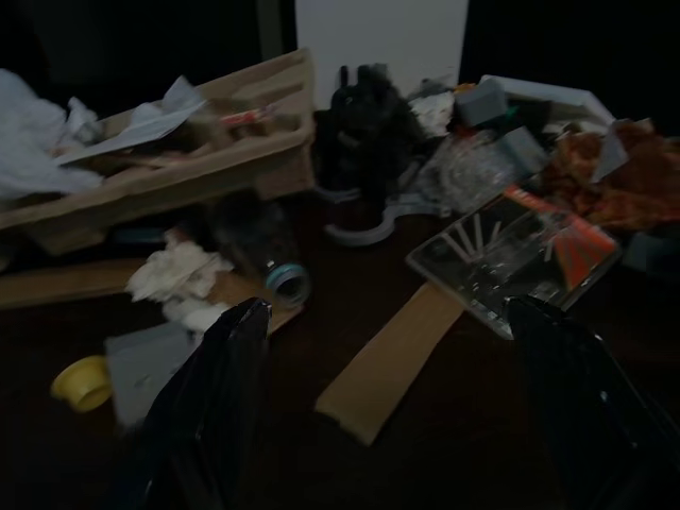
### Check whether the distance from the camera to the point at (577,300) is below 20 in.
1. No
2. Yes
2. Yes

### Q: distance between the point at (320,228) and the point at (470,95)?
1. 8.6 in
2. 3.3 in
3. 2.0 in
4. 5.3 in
1. 8.6 in

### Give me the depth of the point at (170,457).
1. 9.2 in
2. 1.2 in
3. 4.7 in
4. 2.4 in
4. 2.4 in

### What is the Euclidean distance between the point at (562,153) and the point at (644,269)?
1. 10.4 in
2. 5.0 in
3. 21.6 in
2. 5.0 in

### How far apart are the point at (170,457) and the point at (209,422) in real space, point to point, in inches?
0.3 in.

